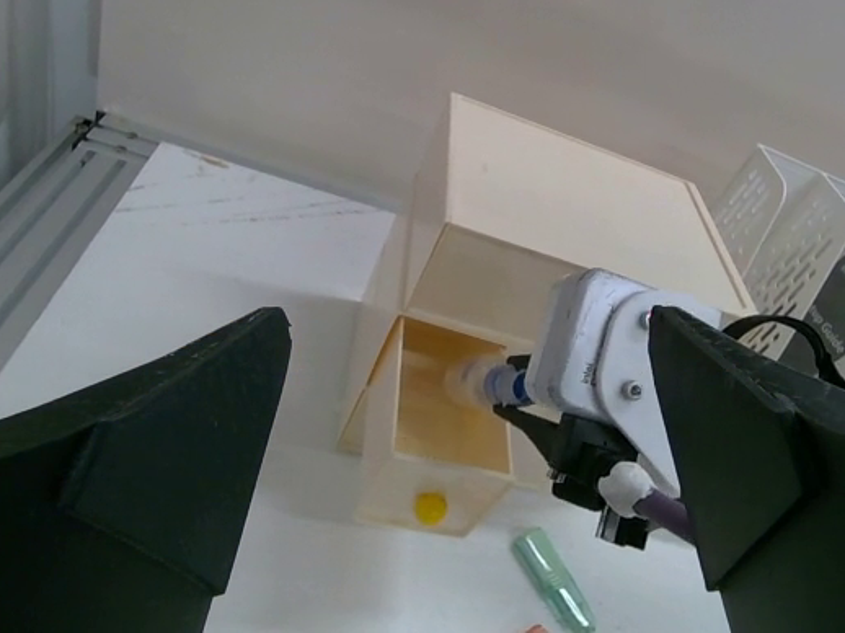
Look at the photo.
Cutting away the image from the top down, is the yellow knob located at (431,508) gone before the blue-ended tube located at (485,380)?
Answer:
no
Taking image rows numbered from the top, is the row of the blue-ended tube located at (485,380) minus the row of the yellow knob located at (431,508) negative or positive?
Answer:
negative
